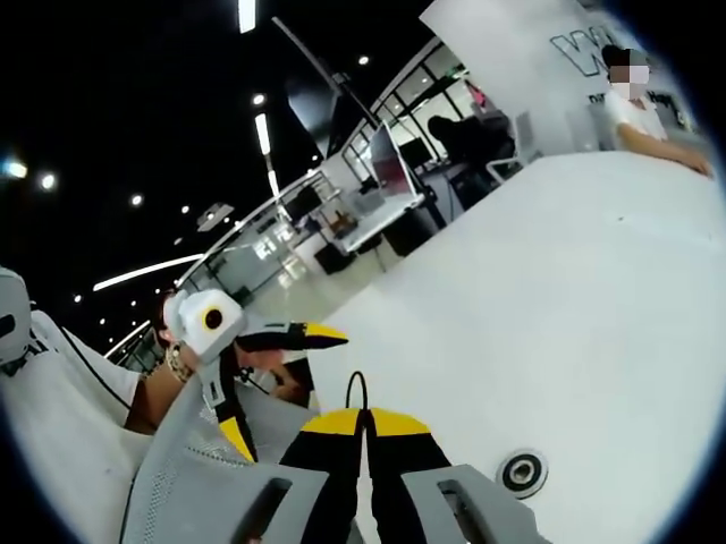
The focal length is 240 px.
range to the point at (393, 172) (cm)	66.2
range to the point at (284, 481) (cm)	4.7
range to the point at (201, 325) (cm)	20.3
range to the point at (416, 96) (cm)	269.7
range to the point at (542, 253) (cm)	31.4
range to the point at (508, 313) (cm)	27.3
